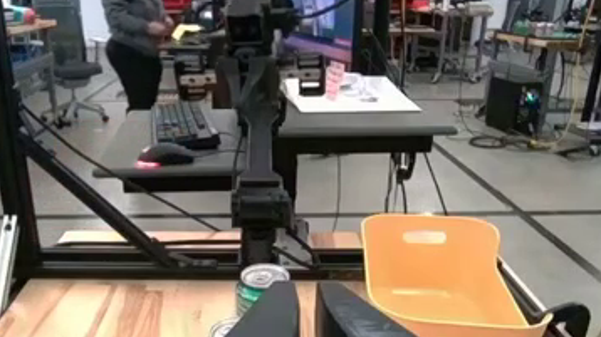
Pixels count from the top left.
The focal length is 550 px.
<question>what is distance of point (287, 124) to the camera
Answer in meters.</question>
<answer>1.195 meters</answer>
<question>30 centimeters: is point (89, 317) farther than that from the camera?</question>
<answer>yes</answer>
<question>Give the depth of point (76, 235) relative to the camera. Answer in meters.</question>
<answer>0.925 meters</answer>
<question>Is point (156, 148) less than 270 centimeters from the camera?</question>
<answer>yes</answer>
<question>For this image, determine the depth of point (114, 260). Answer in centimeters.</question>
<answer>85.2 centimeters</answer>
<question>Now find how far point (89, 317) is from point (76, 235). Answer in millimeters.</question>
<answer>246 millimeters</answer>
